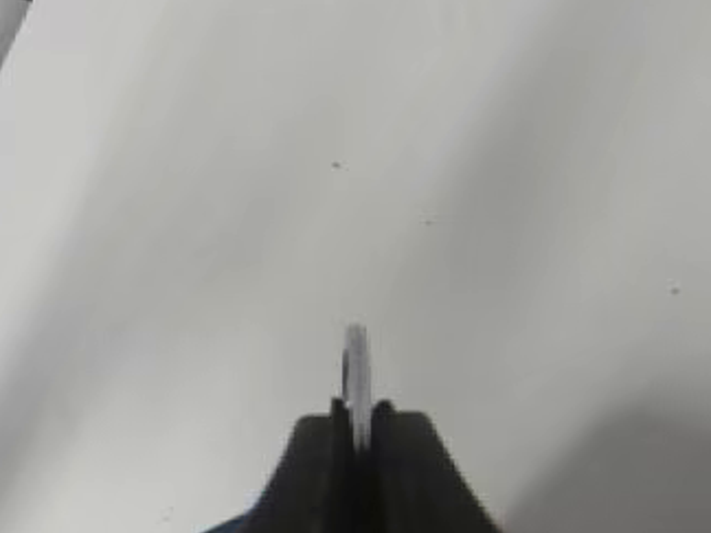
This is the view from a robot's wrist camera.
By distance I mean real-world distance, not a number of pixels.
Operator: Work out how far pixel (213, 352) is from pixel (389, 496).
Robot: Roughly 34.8 cm.
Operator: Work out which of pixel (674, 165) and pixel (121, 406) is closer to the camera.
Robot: Pixel (674, 165), I think.
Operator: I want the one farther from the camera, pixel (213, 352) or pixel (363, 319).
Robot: It would be pixel (213, 352).
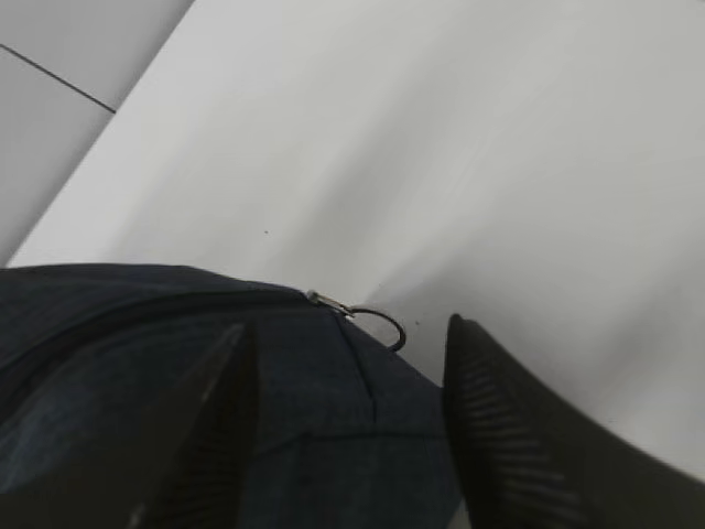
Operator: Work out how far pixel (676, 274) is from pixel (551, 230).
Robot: Roughly 6.1 cm.
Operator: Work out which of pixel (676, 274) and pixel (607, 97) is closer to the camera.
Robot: Pixel (676, 274), I think.
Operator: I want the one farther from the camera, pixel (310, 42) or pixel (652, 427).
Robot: It would be pixel (310, 42).
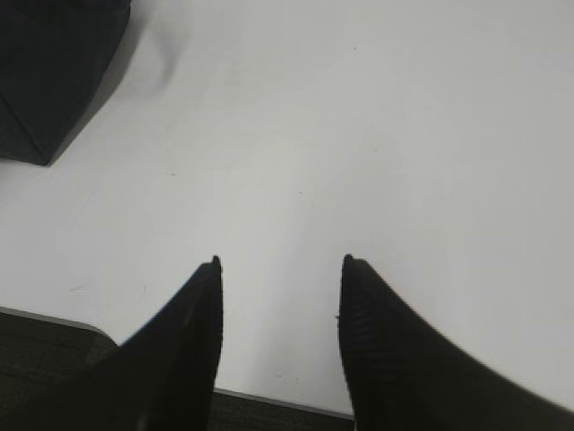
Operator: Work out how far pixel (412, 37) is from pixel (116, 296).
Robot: Roughly 42.1 cm.
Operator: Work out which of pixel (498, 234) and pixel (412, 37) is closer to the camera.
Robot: Pixel (498, 234), I think.
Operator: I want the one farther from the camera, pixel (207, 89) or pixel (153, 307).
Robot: It would be pixel (207, 89).
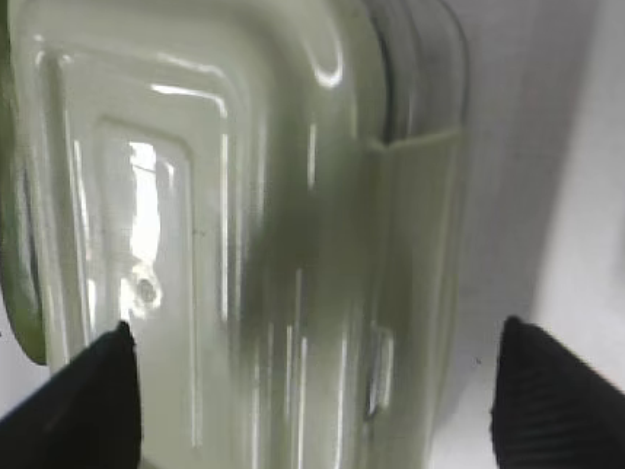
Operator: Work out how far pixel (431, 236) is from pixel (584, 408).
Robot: Roughly 4.7 cm.
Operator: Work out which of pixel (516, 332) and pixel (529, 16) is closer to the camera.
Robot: Pixel (516, 332), I think.
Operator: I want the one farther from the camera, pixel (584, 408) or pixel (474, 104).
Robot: It would be pixel (474, 104).
